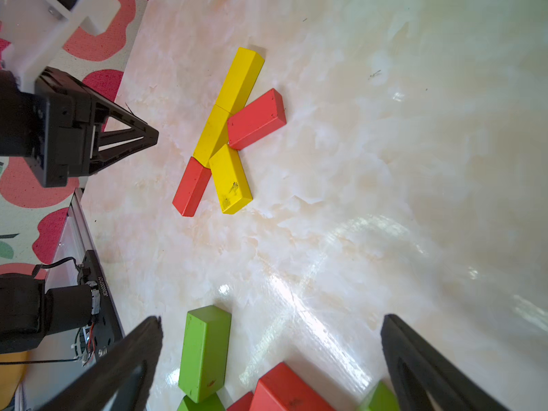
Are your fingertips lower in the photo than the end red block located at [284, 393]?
No.
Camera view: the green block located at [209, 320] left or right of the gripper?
My answer: left.
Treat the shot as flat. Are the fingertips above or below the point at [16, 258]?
In the shot, the fingertips are below the point at [16, 258].
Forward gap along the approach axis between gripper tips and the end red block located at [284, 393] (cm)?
Approximately 2.2 cm.
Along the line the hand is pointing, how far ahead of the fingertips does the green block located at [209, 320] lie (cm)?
Around 7.5 cm to go.
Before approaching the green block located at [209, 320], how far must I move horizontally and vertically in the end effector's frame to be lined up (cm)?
The gripper should go 5.4 cm left and 9.3 cm down.
